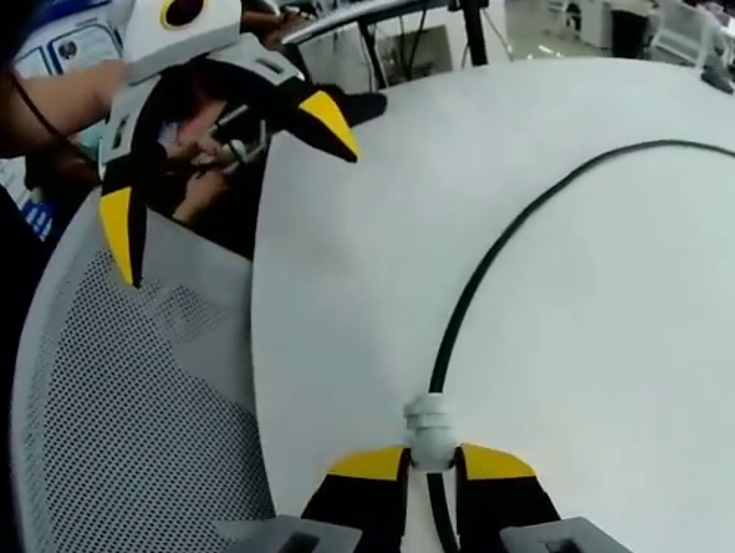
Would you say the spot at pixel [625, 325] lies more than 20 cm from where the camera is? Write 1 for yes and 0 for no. 0
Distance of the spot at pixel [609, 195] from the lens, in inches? About 7 in from the camera.
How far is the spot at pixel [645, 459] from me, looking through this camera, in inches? Looks like 3 in.
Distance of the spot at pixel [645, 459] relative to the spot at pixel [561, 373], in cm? I'd say 7 cm.
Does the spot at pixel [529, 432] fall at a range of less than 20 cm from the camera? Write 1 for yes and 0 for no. 1
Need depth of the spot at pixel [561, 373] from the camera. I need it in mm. Maybe 134 mm.
